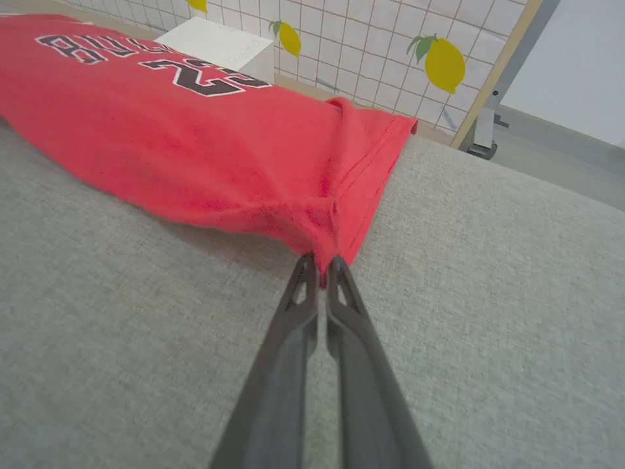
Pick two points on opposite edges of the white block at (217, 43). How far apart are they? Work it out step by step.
Real size: about 24.2 cm
Edge pixels: (174, 28), (273, 62)
Size in pixels = sqrt((273 - 174)^2 + (62 - 28)^2) = 105 px
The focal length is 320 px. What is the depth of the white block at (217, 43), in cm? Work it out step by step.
Distance from the camera = focal length * real size / size in pixels = 320 * 24.2 / 105 = 73.8 cm
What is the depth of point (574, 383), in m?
0.141
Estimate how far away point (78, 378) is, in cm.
12.0
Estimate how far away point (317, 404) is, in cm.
11.9
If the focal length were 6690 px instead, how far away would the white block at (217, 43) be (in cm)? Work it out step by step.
Distance from the camera = focal length * real size / size in pixels = 6690 * 24.2 / 105 = 1541.9 cm
